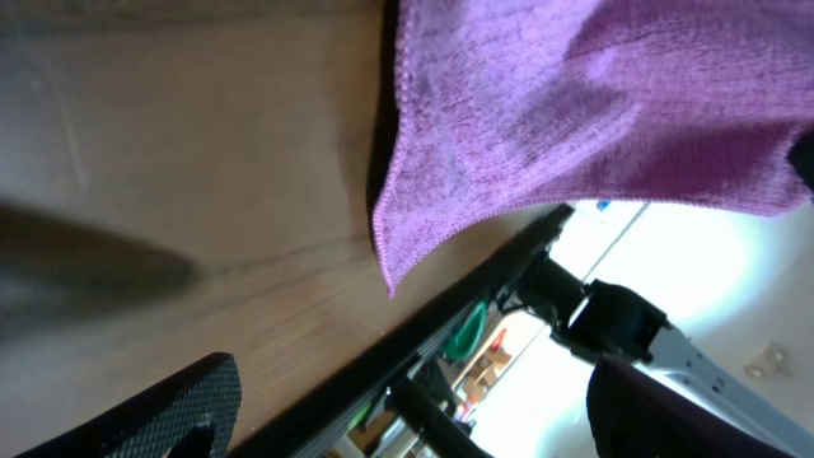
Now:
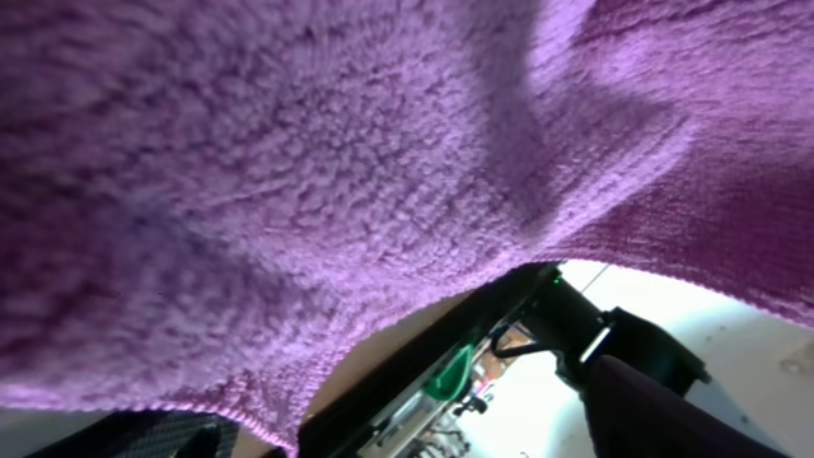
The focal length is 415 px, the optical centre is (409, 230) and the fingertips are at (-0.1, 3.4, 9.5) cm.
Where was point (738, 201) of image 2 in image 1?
[664, 150]
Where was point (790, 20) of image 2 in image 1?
[682, 43]
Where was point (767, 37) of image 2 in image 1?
[673, 52]
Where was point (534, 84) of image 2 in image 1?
[550, 75]
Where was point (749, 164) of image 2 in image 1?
[667, 127]
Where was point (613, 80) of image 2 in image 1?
[596, 76]
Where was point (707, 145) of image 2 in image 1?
[644, 118]
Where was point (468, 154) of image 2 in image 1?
[521, 106]
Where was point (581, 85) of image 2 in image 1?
[578, 79]
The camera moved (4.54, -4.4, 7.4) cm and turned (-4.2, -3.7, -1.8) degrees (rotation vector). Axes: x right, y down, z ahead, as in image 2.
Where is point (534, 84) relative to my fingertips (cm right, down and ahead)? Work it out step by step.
Same point in image 1: (550, 75)
Lens distortion: small
Corrected for the turn = (550, 75) rotated by (4.2, 3.7, 1.8) degrees = (591, 40)
Disparity in x = 591 - 534 = 57 px
Pixels from centre = 591 - 409 = 182 px
Depth = (focal length * move right - pixels from centre * move ahead) / disparity = (415 * 4.54 - 182 * 7.4) / 57 = (1884.1 - 1346.8) / 57 = 537.3 / 57 = 9.4 cm
Right of the camera = (x - centre x) * depth / focal length = (534 - 409) * 9.4 / 415 = 2.8 cm
Down from the camera = (y - centre y) * depth / focal length = (84 - 230) * 9.4 / 415 = -3.3 cm
From the fingertips = (right, down, depth) - fingertips = (2.8, -3.3, 9.4) - (-0.1, 3.4, 9.5) = (2.9, -6.7, -0.1) cm
Between the fingers? no
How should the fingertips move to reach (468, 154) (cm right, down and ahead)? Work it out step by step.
Same point in image 1: (521, 106)
Lens distortion: small
Corrected for the turn = (521, 106) rotated by (4.2, 3.7, 1.8) degrees = (558, 73)
Disparity in x = 558 - 468 = 90 px
Pixels from centre = 558 - 409 = 149 px
Depth = (focal length * move right - pixels from centre * move ahead) / disparity = (415 * 4.54 - 149 * 7.4) / 90 = (1884.1 - 1102.6) / 90 = 781.5 / 90 = 8.7 cm
Right of the camera = (x - centre x) * depth / focal length = (468 - 409) * 8.7 / 415 = 1.2 cm
Down from the camera = (y - centre y) * depth / focal length = (154 - 230) * 8.7 / 415 = -1.6 cm
From the fingertips = (right, down, depth) - fingertips = (1.2, -1.6, 8.7) - (-0.1, 3.4, 9.5) = (1.3, -5.0, -0.8) cm
Between the fingers? no
